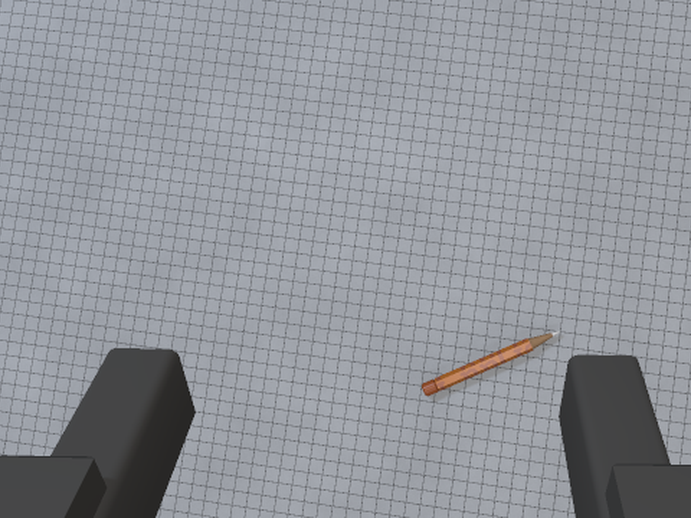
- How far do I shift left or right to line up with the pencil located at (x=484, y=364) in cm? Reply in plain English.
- Seen from the wrist camera, the pencil located at (x=484, y=364) is offset from the fingertips by 3.4 centimetres to the right.
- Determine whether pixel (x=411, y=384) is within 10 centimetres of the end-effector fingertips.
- nope
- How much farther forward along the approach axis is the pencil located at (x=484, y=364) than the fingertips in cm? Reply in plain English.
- Only counting the approach direction, the pencil located at (x=484, y=364) is forward of the fingertip plane by 21.2 centimetres.
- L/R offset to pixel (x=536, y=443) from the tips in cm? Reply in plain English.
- The left-right offset of pixel (x=536, y=443) with respect to the end effector is 6.5 centimetres to the right.
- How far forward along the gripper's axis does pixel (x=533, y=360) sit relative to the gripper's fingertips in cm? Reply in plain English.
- Ignoring sideways offset, pixel (x=533, y=360) is ahead of the fingertips along the approach axis by 21.8 centimetres.
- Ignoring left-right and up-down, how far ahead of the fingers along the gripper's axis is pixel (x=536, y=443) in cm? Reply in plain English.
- Along the gripper's pointing direction, pixel (x=536, y=443) lies ahead of the fingertips by 18.7 centimetres.
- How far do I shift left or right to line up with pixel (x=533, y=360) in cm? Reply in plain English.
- The left/right gap between the gripper fingers and pixel (x=533, y=360) measures 6.4 centimetres to the right.
